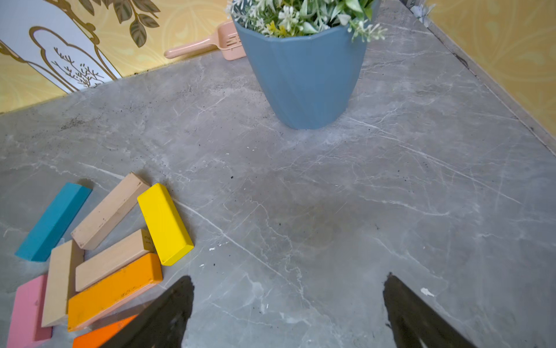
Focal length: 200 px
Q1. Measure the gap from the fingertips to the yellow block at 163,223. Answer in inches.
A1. 7.3 in

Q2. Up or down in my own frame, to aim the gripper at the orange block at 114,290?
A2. down

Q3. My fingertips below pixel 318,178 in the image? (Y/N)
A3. Y

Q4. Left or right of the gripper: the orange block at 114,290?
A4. left

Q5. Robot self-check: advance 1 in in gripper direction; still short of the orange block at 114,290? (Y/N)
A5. Y

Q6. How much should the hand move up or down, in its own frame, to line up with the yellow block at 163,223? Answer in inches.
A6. down 2.2 in

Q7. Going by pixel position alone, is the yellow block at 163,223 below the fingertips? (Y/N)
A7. N

